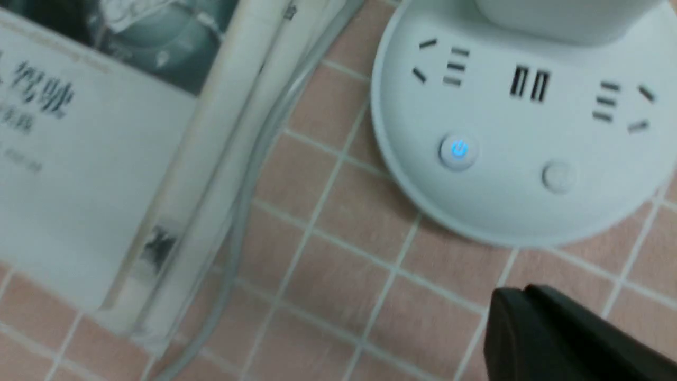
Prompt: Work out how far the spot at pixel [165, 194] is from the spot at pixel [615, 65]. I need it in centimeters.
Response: Around 20.4 centimetres

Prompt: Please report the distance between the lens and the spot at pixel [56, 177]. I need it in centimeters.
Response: Around 22.4 centimetres

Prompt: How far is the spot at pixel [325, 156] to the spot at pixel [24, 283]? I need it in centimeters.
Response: Around 18.0 centimetres

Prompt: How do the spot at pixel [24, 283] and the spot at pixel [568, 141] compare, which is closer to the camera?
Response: The spot at pixel [568, 141]

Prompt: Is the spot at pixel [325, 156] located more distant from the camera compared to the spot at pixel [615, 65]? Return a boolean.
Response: True

